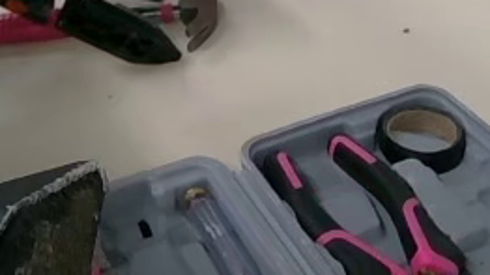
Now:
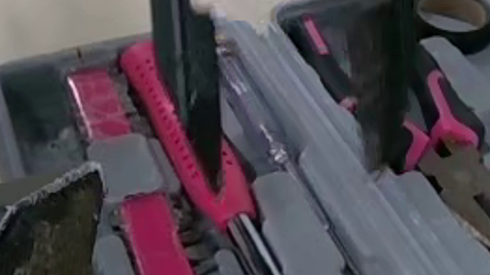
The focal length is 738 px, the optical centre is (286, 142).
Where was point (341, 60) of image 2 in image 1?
[315, 194]
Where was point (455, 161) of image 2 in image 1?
out of view
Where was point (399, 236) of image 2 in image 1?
out of view
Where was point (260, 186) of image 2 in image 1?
out of view
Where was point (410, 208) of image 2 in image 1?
out of view
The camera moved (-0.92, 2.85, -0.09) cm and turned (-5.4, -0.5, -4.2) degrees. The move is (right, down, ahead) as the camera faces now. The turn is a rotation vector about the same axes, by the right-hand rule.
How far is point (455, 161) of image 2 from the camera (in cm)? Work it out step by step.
Match in image 1: out of view, so can't triangulate
Estimated depth: about 28.0 cm
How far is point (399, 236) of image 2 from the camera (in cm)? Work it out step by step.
Match in image 1: out of view, so can't triangulate
Estimated depth: about 25.2 cm
